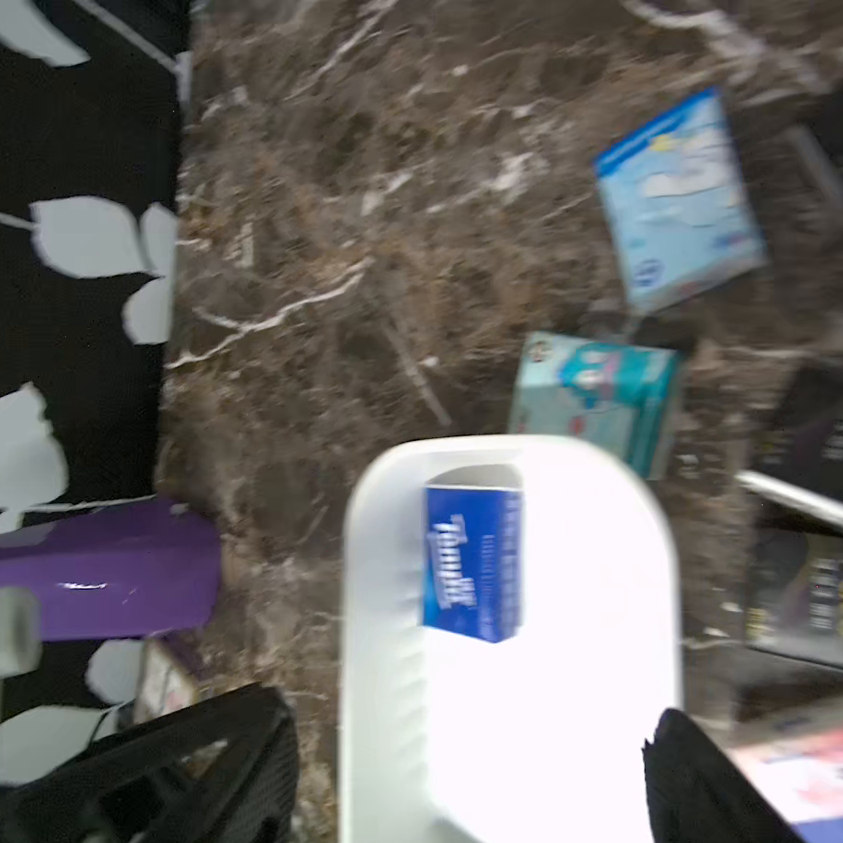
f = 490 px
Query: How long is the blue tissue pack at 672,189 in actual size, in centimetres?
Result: 7.8
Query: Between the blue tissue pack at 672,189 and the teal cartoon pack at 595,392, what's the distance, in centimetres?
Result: 8.8
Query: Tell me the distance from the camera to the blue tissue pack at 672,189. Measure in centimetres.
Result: 21.5
